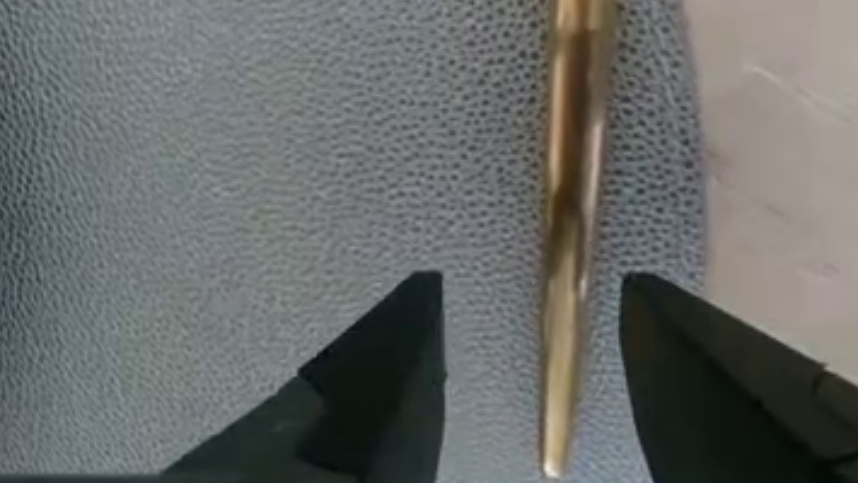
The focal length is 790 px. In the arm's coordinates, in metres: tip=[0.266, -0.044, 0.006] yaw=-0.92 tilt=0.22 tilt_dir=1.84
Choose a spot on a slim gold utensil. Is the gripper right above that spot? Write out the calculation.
Slim gold utensil: at (574, 102)
Where the gripper would land: (554, 270)
Offset right in the image ≈ 0.002 m
Offset up in the image ≈ 0.027 m
Image right, in the arm's axes = (cos(yaw), sin(yaw)) = (cos(-0.92), sin(-0.92)) = (0.606, -0.796)
Image up, in the arm's axes = (-sin(yaw), cos(yaw)) = (0.796, 0.606)
Move = offset right × image right + offset up × image up = 0.002 × (0.606, -0.796) + 0.027 × (0.796, 0.606) = (0.023, 0.015) m
Target = tip + move = (0.266, -0.044) + (0.023, 0.015) = (0.289, -0.029) m
Distance to move = √(0.023² + 0.015²) = 0.027 m
Lined up (within 0.02 m)? 0.027 ≥ 0.02, so no
